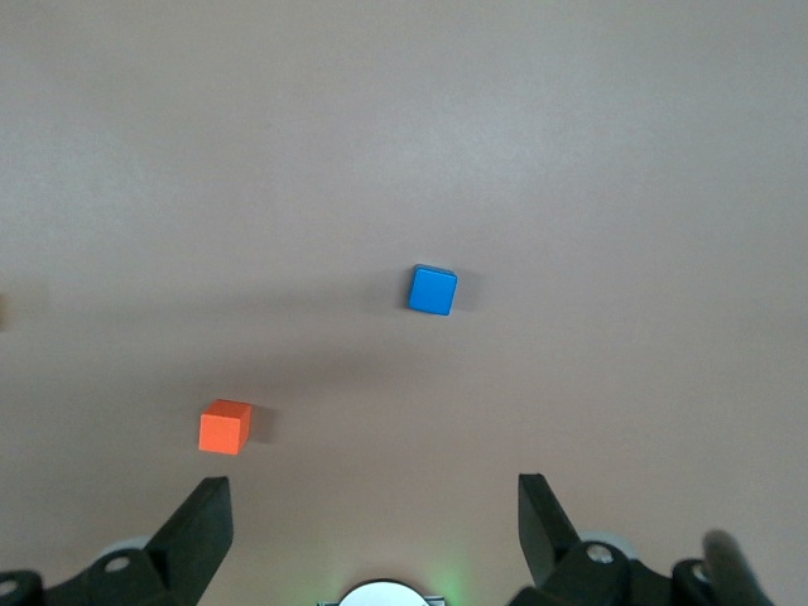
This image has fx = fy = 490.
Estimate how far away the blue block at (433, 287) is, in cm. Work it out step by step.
Actual size: about 5.4 cm
Endpoints: (428, 313), (437, 268)
Apparent size = sqrt((437 - 428)^2 + (313 - 268)^2) = 46 px
Depth = focal length * actual size / apparent size = 490 * 5.4 / 46 = 57.5 cm
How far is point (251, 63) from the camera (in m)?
0.573
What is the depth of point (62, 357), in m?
0.638
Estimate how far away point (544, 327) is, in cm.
64.0
